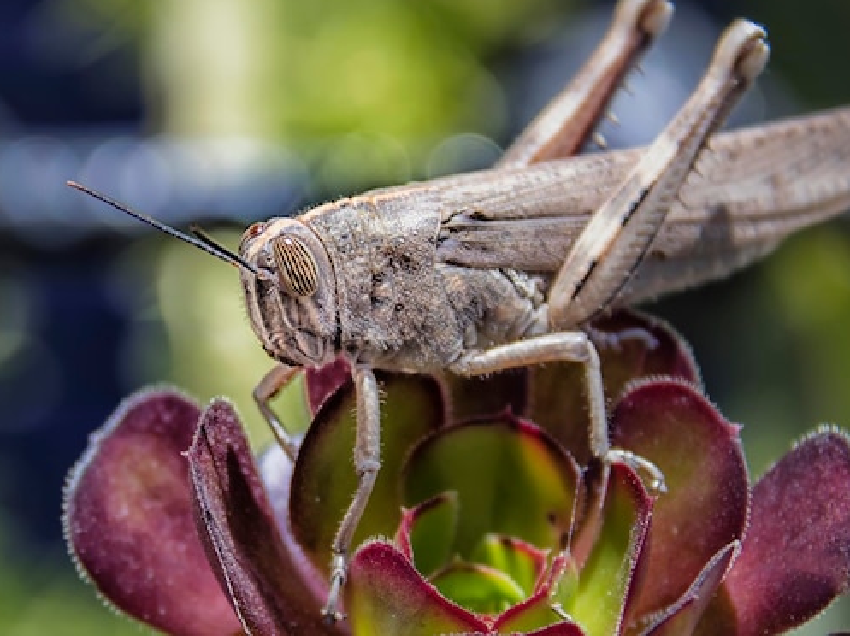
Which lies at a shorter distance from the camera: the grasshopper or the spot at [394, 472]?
the spot at [394, 472]
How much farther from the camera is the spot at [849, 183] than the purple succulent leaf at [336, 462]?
1.6 in
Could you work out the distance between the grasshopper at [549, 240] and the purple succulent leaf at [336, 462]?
1.6 in
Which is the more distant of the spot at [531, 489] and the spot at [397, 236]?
the spot at [397, 236]
